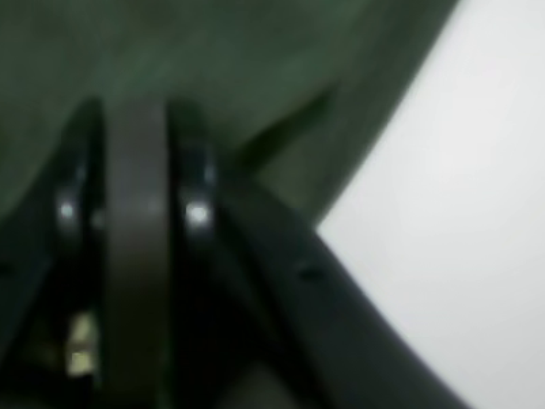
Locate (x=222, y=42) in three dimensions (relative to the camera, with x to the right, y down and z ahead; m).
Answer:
(-0.012, -0.035, 0.164)

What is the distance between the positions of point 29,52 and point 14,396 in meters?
0.12

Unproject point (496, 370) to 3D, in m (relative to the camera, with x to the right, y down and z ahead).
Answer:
(0.045, 0.034, 0.163)

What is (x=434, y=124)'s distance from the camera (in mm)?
168

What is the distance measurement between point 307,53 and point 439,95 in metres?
0.03

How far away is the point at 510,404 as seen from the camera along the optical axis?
16.2cm

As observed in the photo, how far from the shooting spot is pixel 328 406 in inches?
2.61

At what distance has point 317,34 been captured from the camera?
0.17 m

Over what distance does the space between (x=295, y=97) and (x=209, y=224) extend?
0.259 ft

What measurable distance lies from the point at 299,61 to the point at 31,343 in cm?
10.7

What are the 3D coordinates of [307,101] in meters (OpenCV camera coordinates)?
(0.007, -0.023, 0.168)

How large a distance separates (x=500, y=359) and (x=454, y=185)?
3.7 centimetres

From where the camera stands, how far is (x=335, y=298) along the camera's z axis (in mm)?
81

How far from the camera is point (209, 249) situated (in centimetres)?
9.2

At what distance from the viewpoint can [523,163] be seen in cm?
16.6

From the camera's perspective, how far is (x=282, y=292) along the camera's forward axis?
0.262 ft

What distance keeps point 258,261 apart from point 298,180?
0.08m

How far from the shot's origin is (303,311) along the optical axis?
7.8 cm
